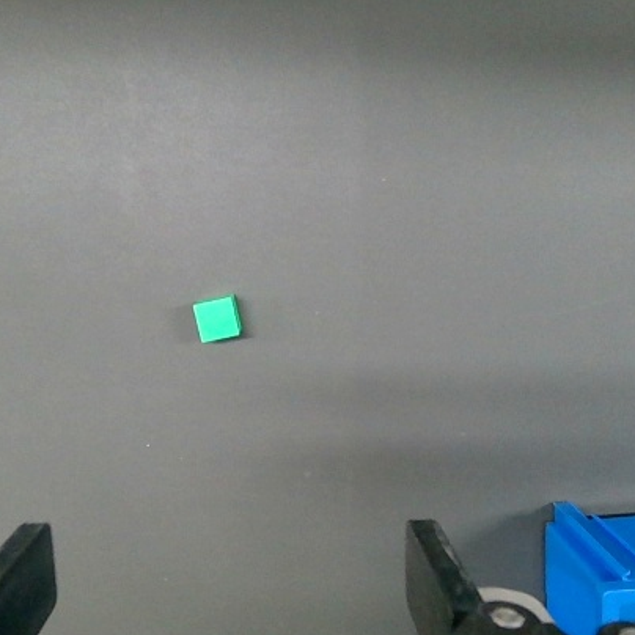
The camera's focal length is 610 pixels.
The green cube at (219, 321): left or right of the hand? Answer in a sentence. To center on the green cube at (219, 321), the arm must translate left.
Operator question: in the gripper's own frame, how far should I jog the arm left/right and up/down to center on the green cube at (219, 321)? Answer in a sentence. The sideways and vertical offset from the gripper's axis to the green cube at (219, 321) is 3.8 cm to the left and 3.7 cm up.
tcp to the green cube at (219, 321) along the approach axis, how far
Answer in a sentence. The remaining forward travel before the fingers are even with the green cube at (219, 321) is 40.7 cm.
